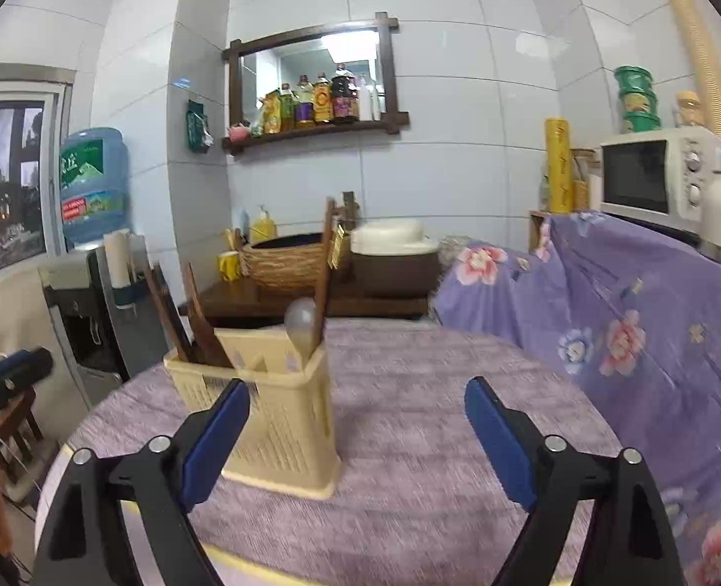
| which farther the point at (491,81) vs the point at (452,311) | point at (491,81) |
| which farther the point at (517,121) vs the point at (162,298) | point at (517,121) |
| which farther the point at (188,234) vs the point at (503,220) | point at (503,220) |
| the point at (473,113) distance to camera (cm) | 102.9 |
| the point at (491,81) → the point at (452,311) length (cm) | 100.1 |
